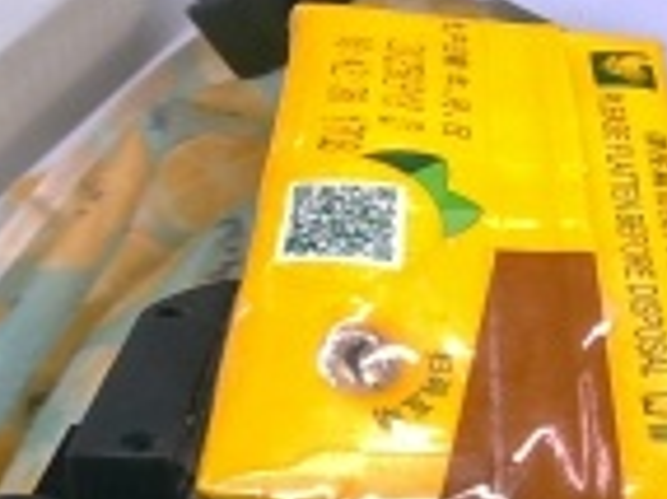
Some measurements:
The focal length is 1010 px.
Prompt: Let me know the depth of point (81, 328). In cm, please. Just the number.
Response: 20.2

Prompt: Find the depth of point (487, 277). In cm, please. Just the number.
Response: 8.5

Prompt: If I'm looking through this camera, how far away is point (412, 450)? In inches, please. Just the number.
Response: 2.8

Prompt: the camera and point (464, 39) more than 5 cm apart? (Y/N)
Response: Y

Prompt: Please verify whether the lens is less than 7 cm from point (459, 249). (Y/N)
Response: N

